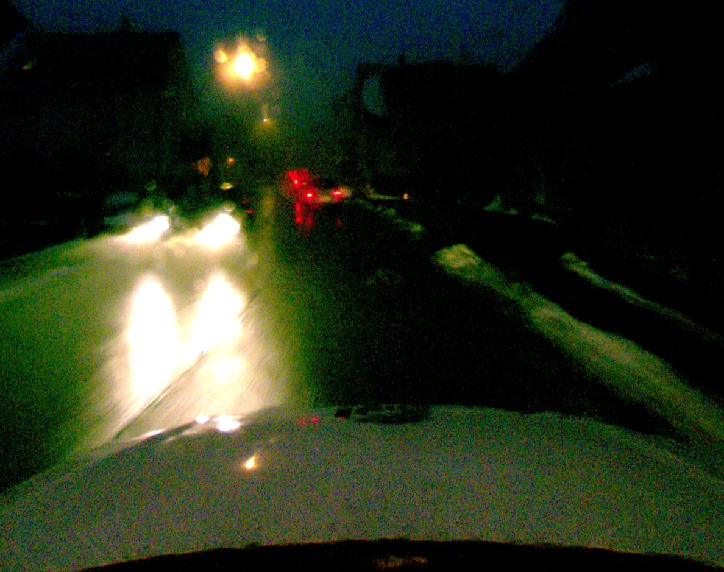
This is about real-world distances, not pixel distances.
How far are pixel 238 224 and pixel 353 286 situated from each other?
437 centimetres

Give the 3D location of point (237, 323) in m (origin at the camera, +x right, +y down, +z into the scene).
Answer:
(-1.37, 0.38, 6.75)

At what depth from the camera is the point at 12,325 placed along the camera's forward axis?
6751 mm

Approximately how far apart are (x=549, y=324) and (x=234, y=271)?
228 inches

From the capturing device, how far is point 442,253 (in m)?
11.2

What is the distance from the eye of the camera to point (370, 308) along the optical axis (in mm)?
7378

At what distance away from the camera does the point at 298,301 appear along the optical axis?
7.77 m

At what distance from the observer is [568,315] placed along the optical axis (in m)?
6.63

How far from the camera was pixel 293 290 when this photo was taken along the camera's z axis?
8504mm

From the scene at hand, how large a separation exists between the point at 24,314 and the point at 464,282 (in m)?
5.82

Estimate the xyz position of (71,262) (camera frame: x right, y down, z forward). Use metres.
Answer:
(-5.35, -0.45, 11.12)

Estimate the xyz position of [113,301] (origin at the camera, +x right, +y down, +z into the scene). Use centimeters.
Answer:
(-323, 18, 794)

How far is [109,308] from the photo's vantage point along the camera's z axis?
7526 millimetres

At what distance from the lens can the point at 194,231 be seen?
12161mm

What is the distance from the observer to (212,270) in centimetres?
1038
